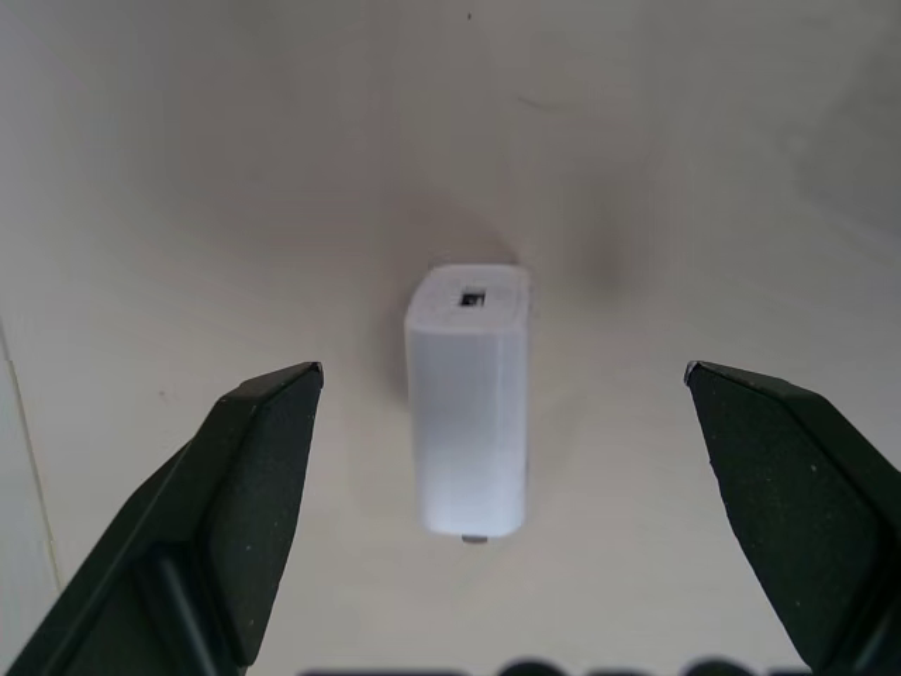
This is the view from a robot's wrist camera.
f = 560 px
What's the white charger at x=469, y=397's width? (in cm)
About 2.4 centimetres

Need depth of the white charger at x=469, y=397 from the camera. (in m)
About 0.108 metres

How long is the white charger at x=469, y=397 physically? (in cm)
About 6.1 centimetres

